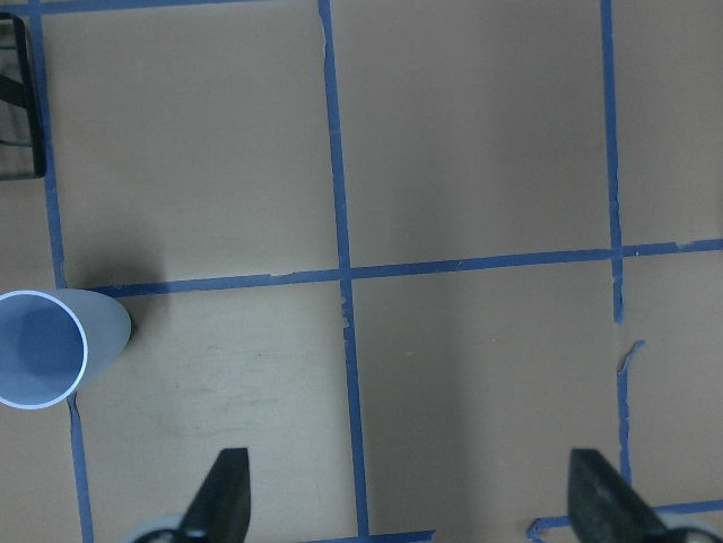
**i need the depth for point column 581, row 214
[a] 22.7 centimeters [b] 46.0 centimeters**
b

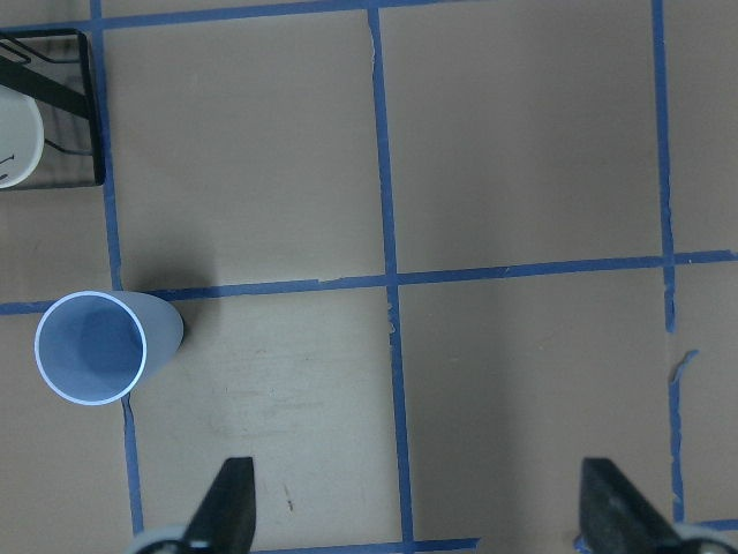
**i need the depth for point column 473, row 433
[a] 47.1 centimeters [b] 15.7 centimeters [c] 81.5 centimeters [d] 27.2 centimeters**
a

